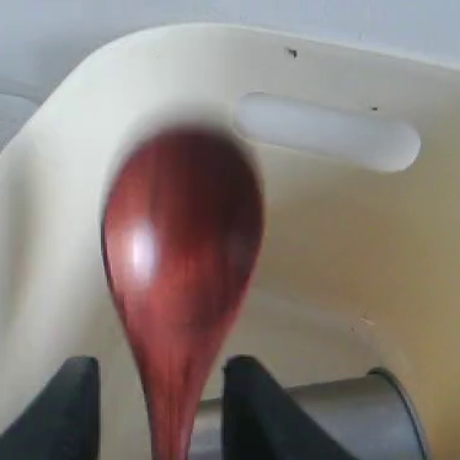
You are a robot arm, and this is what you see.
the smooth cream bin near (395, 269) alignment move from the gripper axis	Right 11 centimeters / down 4 centimeters.
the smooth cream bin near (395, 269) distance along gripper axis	15 centimeters.
